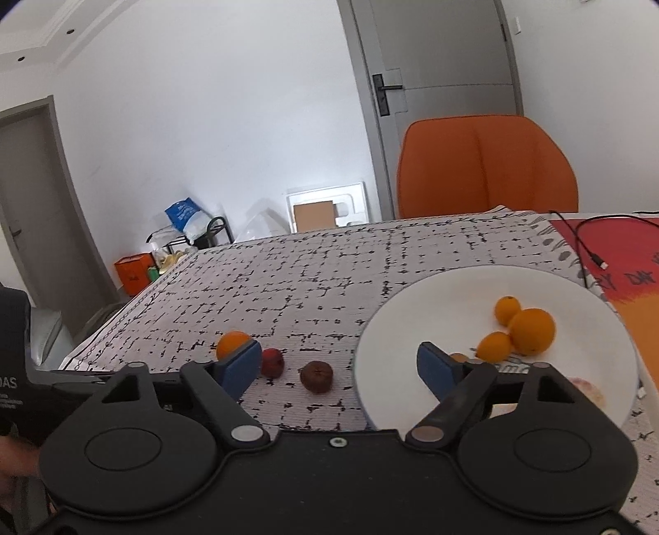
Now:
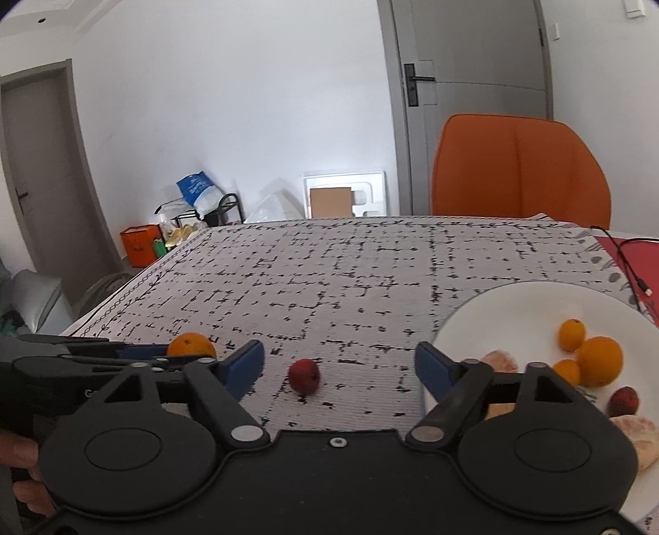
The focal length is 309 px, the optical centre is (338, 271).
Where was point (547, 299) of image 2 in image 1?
[481, 281]
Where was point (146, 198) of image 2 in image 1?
[137, 228]
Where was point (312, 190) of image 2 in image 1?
[295, 207]
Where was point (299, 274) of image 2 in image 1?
[271, 283]
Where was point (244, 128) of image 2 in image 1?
[225, 152]
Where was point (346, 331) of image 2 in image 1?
[307, 326]
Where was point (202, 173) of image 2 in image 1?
[189, 199]
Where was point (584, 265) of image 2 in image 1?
[534, 248]
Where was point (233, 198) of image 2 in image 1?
[220, 222]
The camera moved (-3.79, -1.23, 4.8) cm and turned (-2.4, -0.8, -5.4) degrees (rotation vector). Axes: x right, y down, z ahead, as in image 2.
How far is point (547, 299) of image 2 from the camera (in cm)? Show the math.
Match in image 1: (481, 281)
Lens distortion: too large to triangulate
Depth ≈ 20.9 cm
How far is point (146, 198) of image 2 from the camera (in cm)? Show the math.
Match in image 1: (137, 228)
Lens distortion: too large to triangulate
Depth ≈ 208.6 cm
